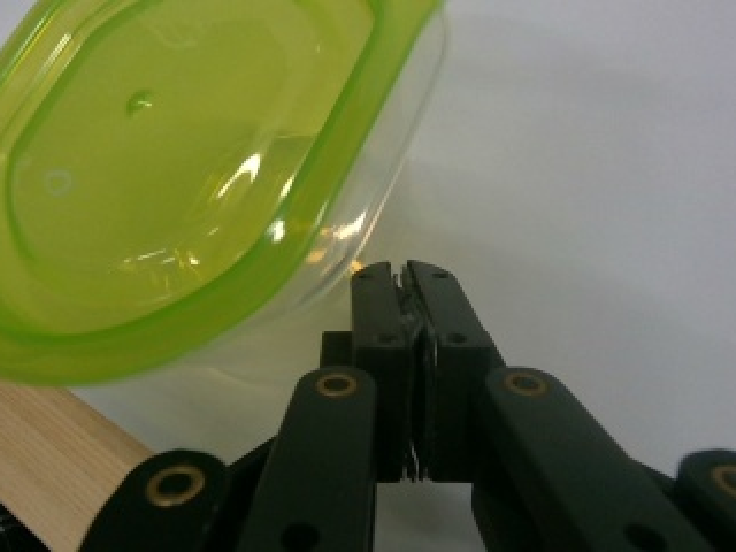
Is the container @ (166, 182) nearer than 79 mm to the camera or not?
No.

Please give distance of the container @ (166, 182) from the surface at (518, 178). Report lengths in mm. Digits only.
121

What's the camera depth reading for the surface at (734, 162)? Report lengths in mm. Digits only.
159

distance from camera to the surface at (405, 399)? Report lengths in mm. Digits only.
79

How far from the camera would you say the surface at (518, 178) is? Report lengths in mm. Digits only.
171

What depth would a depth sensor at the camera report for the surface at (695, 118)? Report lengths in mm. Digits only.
166

